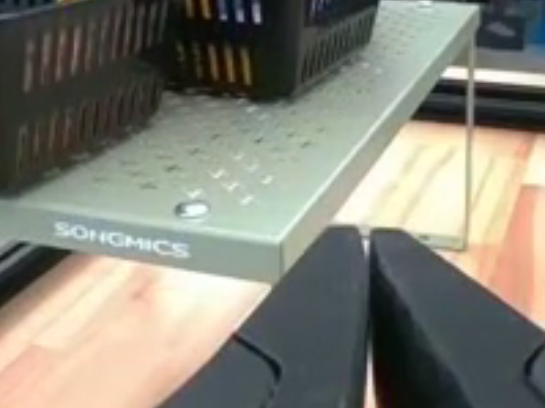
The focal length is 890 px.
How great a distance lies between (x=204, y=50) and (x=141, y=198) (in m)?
0.10

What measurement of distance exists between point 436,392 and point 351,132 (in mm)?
226

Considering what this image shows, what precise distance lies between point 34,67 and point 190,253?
0.06 metres

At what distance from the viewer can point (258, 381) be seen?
0.226 ft

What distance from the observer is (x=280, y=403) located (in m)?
0.07

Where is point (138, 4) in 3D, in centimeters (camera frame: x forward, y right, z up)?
(26.9, -4.1, 6.1)

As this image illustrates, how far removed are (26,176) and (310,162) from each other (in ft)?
0.28

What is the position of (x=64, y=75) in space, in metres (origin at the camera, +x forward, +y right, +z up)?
(0.247, -0.058, 0.036)

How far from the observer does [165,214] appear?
0.24 meters

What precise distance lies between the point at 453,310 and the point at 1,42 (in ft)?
0.54

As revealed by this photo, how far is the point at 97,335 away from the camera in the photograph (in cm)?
47.4

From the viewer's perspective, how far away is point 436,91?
31.75 inches

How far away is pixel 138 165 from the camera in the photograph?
0.27 m

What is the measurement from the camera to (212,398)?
0.07m

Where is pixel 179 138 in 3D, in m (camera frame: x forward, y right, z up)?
(0.296, -0.031, 0.022)

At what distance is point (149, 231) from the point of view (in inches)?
9.26

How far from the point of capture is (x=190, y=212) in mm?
240
